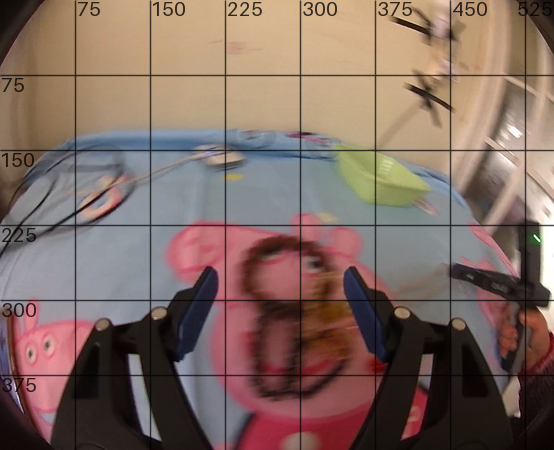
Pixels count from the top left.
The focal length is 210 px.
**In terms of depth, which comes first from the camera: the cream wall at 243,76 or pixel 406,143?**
the cream wall at 243,76

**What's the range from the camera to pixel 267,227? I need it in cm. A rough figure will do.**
24 centimeters from the camera.

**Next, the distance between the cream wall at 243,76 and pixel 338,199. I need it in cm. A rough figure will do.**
Estimated: 29 centimeters.

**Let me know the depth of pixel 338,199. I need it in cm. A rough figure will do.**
32 centimeters, roughly.

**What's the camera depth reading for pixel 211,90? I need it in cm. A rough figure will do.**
Close to 33 centimeters.

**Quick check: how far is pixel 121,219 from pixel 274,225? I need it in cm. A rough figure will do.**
About 19 centimeters apart.

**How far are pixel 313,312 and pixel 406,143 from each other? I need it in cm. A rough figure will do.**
Estimated: 56 centimeters.

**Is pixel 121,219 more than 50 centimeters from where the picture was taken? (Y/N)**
N

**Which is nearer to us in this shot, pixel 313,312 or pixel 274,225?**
Pixel 313,312.

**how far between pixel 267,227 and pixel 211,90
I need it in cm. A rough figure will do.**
roughly 29 centimeters

